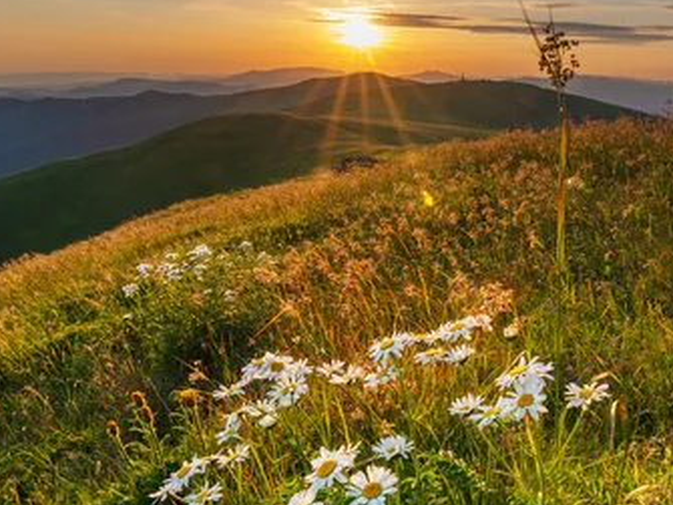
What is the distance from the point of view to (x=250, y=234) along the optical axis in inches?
432

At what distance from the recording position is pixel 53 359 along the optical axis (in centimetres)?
731

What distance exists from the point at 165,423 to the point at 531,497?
390 centimetres

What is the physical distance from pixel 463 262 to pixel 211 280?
2753mm

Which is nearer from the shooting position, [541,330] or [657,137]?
[541,330]

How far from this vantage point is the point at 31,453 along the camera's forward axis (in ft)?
16.6

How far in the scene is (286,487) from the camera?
239cm

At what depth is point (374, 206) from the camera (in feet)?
32.1

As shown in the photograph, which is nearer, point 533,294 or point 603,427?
point 603,427

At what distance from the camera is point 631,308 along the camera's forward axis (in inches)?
177

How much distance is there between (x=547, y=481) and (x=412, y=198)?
765 centimetres

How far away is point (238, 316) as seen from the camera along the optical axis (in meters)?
6.49

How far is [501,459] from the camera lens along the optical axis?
268 centimetres

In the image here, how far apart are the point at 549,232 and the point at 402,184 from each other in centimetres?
478

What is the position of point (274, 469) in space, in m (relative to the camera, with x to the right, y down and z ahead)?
(-0.31, 1.09, 3.25)

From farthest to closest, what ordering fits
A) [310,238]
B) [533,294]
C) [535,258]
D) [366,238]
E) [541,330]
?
1. [310,238]
2. [366,238]
3. [535,258]
4. [533,294]
5. [541,330]

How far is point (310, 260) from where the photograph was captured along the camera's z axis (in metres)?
6.25

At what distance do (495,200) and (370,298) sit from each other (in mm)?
3245

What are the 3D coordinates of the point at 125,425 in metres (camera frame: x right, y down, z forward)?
(-1.70, 1.41, 5.40)

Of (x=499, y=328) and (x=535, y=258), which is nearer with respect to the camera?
(x=499, y=328)

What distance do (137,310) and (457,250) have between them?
3464 mm

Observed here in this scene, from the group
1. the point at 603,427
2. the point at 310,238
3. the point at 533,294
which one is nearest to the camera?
the point at 603,427

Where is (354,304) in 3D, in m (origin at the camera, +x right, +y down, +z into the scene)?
(0.15, 0.41, 5.04)
